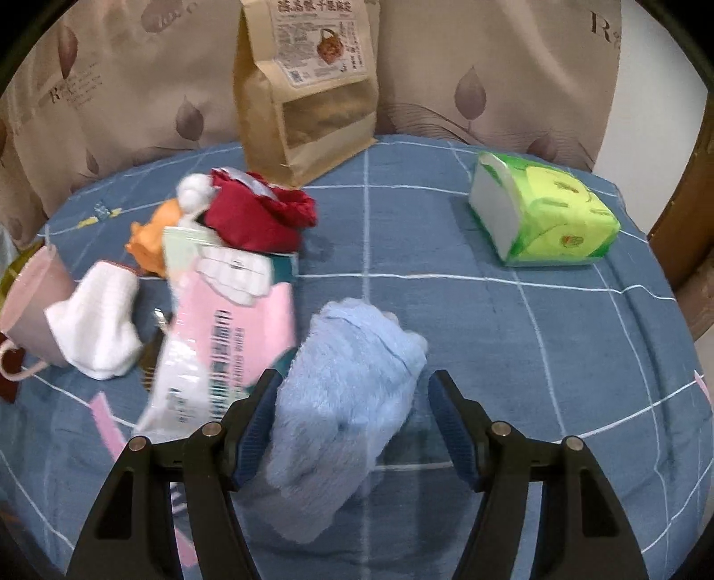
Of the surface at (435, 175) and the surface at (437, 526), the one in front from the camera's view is the surface at (437, 526).
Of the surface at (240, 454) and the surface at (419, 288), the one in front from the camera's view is the surface at (240, 454).
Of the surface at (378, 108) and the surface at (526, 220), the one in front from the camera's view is the surface at (526, 220).
